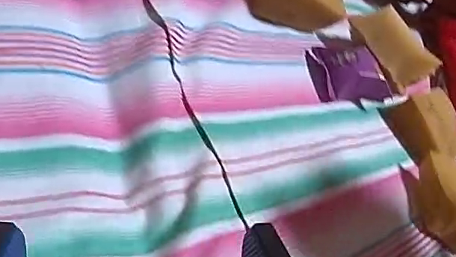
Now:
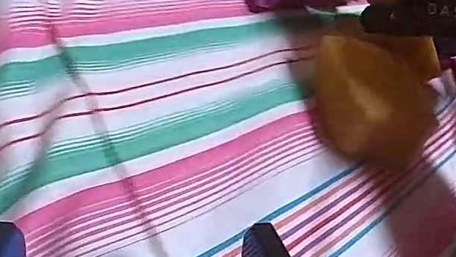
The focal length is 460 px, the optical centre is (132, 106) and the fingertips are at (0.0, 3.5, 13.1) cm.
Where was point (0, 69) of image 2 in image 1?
[151, 134]
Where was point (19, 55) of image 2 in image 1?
[166, 125]
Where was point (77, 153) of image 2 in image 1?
[214, 207]
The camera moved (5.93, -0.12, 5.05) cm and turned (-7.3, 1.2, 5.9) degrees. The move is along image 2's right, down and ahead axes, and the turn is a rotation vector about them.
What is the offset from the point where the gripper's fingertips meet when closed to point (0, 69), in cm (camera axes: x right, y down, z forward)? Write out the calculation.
Match in image 1: (151, 134)
Lens distortion: small
With the camera's turn undone = (151, 134) rotated by (7.3, -1.2, -5.9) degrees = (141, 74)
Disparity in x = 141 − 0 = 141 px
Pixels from centre = 141 − 132 = 9 px
Depth = (focal length × move right − pixels from centre × move ahead) ÷ disparity = (460 × 5.93 − 9 × 5.05) ÷ 141 = (2727.8 − 45.45) ÷ 141 = 2682.35 ÷ 141 = 19.0 cm
Right of the camera ≈ -5.6 cm
Down from the camera ≈ -1.6 cm
Offset = (right, down, depth) − fingertips = (-5.6, -1.6, 19.0) − (0.0, 3.5, 13.1) = (-5.6, -5.1, 5.9) cm
Would closing now pinch that exact spot? no
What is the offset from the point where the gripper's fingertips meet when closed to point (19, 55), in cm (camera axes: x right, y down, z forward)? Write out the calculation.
Match in image 1: (166, 125)
Lens distortion: small
With the camera's turn undone = (166, 125) rotated by (7.3, -1.2, -5.9) degrees = (155, 63)
Disparity in x = 155 − 19 = 136 px
Pixels from centre = 155 − 132 = 23 px
Depth = (focal length × move right − pixels from centre × move ahead) ÷ disparity = (460 × 5.93 − 23 × 5.05) ÷ 136 = (2727.8 − 116.15) ÷ 136 = 2611.65 ÷ 136 = 19.2 cm
Right of the camera = (x − centre x) × depth ÷ focal length = (19 − 132) × 19.2 ÷ 460 = -4.7 cm
Down from the camera = (y − centre y) × depth ÷ focal length = (55 − 106) × 19.2 ÷ 460 = -2.1 cm
Offset = (right, down, depth) − fingertips = (-4.7, -2.1, 19.2) − (0.0, 3.5, 13.1) = (-4.7, -5.6, 6.1) cm
Would closing now pinch that exact spot? no
